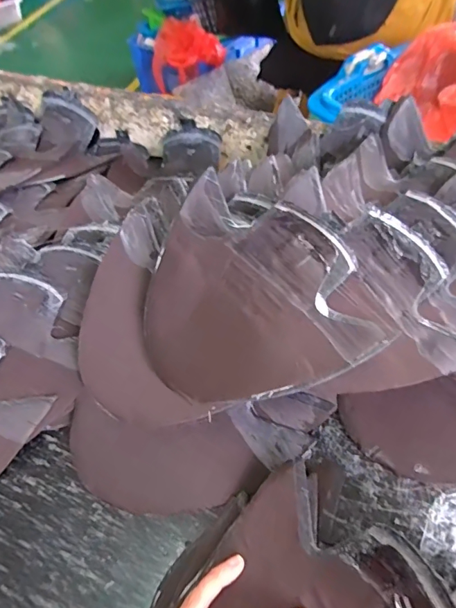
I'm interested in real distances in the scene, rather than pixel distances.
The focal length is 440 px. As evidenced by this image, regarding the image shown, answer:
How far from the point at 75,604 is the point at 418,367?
0.949 ft

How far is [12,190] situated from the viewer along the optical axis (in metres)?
0.520

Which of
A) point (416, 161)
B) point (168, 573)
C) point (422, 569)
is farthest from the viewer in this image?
point (416, 161)

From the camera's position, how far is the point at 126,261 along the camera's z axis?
1.269ft

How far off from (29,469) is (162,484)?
110 mm

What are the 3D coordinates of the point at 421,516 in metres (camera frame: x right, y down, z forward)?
(0.138, 0.153, 0.317)

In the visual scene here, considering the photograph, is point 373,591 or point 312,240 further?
point 312,240

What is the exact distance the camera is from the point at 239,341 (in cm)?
33.4

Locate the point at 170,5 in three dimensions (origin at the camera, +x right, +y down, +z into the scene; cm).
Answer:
(-21.6, -111.5, 165.4)

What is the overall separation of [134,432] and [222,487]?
8.1cm

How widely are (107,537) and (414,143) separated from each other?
1.466 feet

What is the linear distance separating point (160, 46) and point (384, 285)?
64.55 inches

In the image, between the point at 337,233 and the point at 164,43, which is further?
the point at 164,43

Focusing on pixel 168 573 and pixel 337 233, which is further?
pixel 337 233

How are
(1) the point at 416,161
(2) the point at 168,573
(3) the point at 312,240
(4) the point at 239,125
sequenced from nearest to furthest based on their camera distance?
(2) the point at 168,573
(3) the point at 312,240
(1) the point at 416,161
(4) the point at 239,125

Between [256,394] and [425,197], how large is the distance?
23.6 centimetres

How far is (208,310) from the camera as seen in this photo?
341 mm

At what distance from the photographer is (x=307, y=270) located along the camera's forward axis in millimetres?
347

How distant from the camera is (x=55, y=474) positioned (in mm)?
353

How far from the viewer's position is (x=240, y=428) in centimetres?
35.0

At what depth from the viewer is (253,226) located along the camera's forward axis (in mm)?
363

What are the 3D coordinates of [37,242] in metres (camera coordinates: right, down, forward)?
(-0.198, -0.064, 0.460)

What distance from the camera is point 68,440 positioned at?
36.6cm
